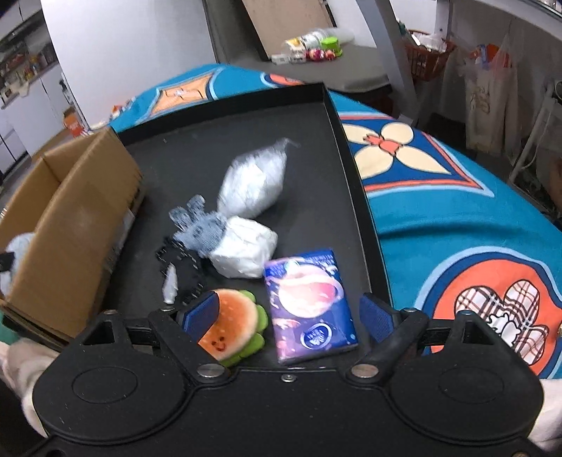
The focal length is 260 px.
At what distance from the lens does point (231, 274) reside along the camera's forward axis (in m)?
0.19

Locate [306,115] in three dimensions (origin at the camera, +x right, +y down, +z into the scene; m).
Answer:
(0.023, -0.151, 0.317)

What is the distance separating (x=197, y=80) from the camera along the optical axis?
0.49 meters

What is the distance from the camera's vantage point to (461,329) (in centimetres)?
7.1

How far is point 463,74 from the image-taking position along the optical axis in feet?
1.40

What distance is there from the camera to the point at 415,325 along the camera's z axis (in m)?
0.08

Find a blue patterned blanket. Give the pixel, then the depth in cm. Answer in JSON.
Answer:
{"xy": [438, 218], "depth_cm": 20.0}

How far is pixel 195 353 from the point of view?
0.205 feet

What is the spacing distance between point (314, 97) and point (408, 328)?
334 millimetres

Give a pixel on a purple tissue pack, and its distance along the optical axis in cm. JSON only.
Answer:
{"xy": [308, 309], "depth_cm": 15.7}

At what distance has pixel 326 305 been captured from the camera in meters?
0.16

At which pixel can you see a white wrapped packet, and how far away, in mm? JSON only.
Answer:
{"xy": [246, 251], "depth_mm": 183}

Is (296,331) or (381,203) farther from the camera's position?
(381,203)

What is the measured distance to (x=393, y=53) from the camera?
0.36m

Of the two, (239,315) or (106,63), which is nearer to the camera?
(239,315)

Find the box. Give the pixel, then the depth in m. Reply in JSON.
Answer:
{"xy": [70, 225], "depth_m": 0.151}

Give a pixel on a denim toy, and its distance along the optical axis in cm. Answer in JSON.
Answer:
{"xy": [198, 225], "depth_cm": 20.5}

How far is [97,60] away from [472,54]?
5.267 ft

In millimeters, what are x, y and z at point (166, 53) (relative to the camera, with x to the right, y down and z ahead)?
(-709, -1037, 1139)

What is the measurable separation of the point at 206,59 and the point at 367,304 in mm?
1758

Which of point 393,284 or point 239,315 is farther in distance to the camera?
point 393,284

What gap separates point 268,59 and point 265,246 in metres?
0.66

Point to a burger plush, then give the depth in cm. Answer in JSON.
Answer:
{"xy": [239, 327], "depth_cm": 14.7}
